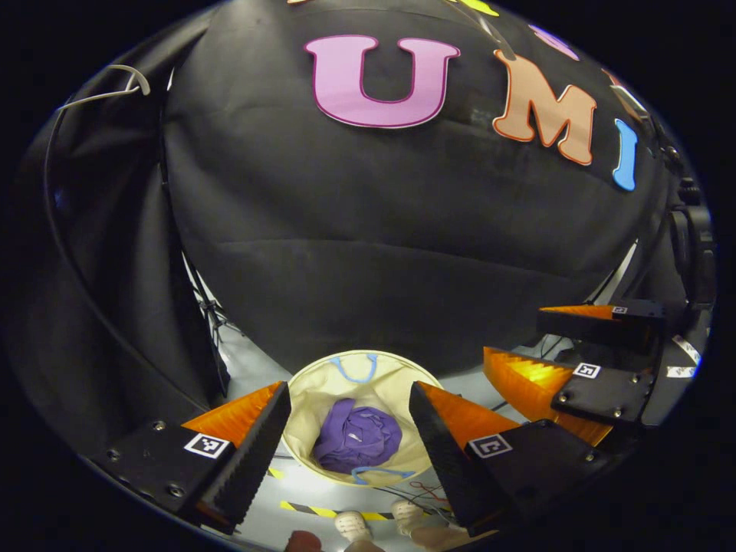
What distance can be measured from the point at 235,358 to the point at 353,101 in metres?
1.05

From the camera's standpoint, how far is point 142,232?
398mm

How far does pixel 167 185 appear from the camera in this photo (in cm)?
42.9

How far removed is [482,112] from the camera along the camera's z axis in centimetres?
35.0

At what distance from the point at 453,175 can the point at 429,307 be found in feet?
1.20

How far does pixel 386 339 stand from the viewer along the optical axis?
682mm

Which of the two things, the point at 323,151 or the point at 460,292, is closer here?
the point at 323,151

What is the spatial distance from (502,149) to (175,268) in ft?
2.82

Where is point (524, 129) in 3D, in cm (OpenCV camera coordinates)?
(32.8, -33.8, 33.8)

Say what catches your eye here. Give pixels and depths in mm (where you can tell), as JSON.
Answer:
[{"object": "pale floor", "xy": [244, 360], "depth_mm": 857}, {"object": "cream laundry hamper", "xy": [320, 383]}]

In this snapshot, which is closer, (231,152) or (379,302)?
(231,152)

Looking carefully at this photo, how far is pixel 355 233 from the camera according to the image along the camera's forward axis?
511mm

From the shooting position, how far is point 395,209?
19.10 inches

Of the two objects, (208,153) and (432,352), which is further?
(432,352)

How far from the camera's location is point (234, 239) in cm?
51.4

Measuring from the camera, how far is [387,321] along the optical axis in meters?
0.64

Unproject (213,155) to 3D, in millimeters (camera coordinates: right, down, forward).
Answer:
(-334, -307, 399)

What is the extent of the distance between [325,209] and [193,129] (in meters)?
0.40
